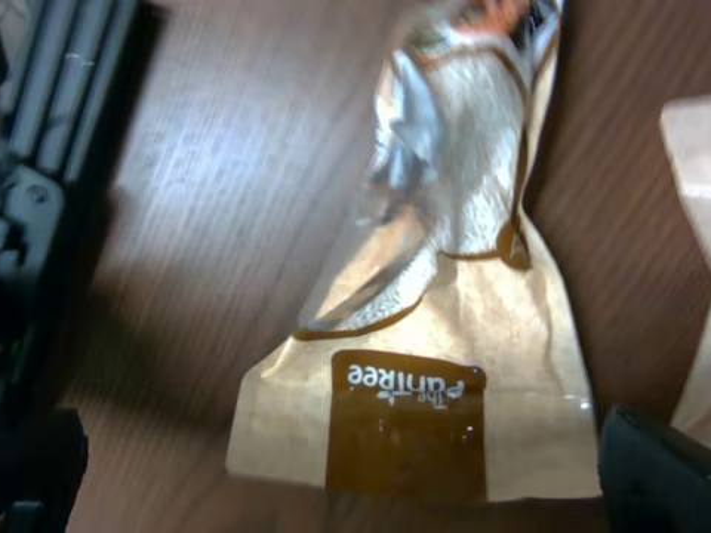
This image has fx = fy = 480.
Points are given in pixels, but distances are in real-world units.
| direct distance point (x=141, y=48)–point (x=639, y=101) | 24 cm |
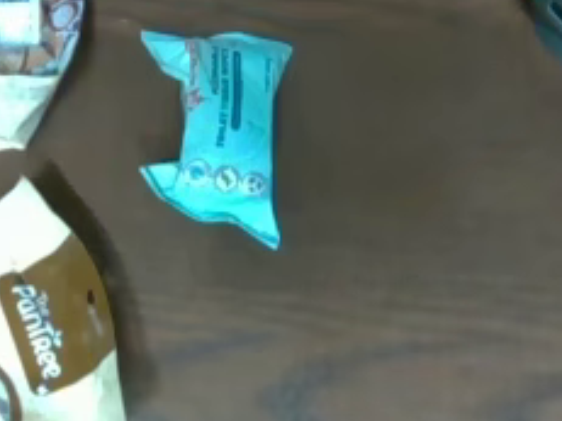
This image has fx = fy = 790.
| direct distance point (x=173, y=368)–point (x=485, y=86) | 23 cm |
